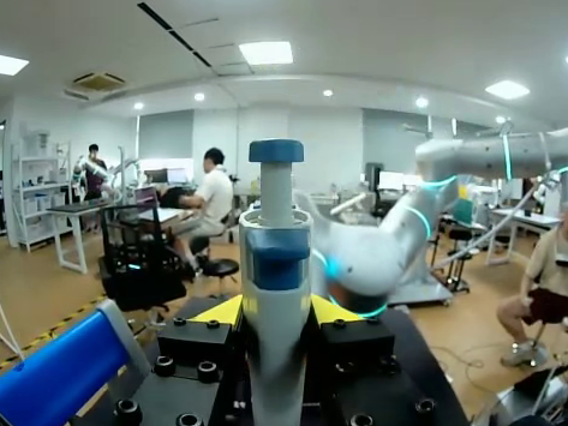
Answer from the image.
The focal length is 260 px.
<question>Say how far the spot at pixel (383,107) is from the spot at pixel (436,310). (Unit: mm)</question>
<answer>It comes to 4240 millimeters.</answer>
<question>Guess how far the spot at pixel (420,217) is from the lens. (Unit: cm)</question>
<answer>Its depth is about 45.5 centimeters.</answer>
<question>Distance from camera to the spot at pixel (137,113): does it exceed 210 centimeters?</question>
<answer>yep</answer>
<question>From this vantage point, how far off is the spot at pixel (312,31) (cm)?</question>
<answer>Roughly 218.5 centimeters.</answer>
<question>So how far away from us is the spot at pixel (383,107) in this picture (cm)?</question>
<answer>472.7 centimeters.</answer>
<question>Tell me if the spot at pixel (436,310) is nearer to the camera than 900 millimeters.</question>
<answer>nope</answer>
